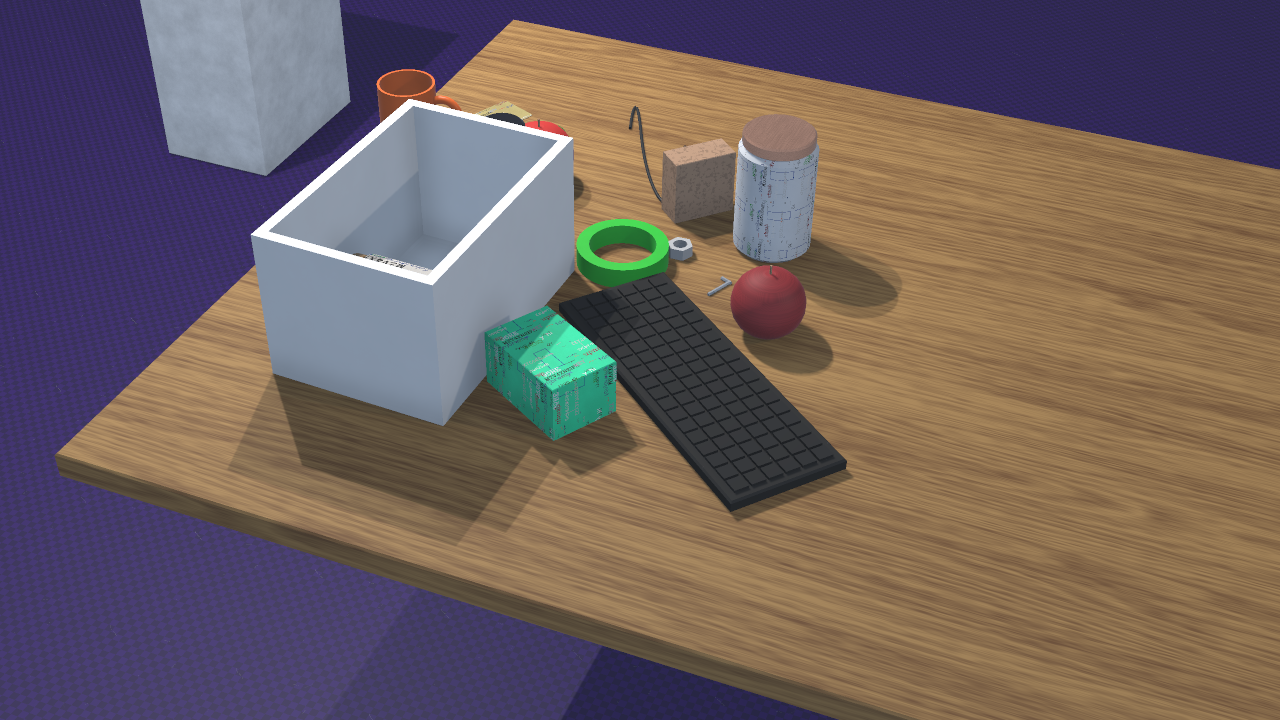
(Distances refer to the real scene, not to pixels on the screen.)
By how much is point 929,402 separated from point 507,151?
0.523m

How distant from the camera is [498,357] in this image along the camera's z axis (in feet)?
5.183

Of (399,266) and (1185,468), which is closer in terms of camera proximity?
(1185,468)

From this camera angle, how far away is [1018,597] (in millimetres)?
1395

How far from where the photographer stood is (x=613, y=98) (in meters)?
2.103

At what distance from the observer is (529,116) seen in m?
2.060

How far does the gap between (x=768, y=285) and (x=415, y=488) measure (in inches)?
16.73

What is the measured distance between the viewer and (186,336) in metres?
1.676

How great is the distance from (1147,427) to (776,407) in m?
0.372

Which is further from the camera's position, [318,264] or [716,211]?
[716,211]

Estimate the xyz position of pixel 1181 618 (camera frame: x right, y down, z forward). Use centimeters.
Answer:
(47.1, 22.5, 137.9)

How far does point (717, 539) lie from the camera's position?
1447 millimetres

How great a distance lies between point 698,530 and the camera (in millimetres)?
1456

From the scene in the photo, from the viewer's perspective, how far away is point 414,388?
5.095 ft

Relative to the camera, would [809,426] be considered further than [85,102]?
No

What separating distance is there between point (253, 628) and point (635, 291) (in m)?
0.941

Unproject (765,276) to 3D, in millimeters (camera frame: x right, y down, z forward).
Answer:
(131, -87, 1652)
